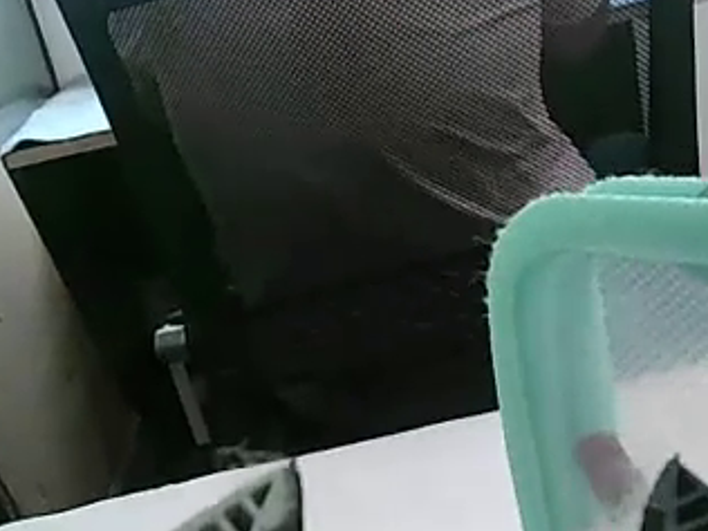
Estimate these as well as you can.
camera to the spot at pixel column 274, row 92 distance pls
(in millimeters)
Roughly 721 millimeters

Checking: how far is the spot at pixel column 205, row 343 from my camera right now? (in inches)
Roughly 32.1 inches

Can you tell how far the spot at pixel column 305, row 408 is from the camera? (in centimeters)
Roughly 82.1 centimeters

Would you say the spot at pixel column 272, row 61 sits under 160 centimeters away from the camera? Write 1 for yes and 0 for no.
1

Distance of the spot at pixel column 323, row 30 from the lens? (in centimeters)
Roughly 69.9 centimeters

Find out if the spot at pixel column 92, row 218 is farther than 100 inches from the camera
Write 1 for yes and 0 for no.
0

